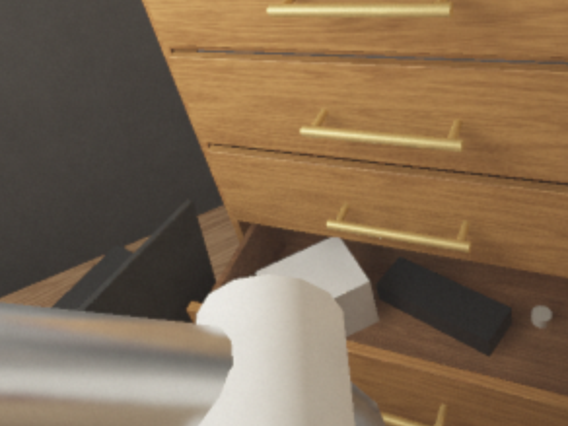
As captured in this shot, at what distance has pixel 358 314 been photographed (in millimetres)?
803

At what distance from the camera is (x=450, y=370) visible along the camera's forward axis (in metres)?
0.635

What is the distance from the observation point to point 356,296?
0.781 m

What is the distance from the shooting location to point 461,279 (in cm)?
84.3

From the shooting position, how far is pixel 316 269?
803mm

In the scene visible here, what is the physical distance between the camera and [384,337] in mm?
810

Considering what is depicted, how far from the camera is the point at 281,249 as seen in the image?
0.940 metres

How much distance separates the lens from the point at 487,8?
18.99 inches

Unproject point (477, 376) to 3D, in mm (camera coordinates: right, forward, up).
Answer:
(179, 625, -149)

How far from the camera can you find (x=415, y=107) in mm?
579
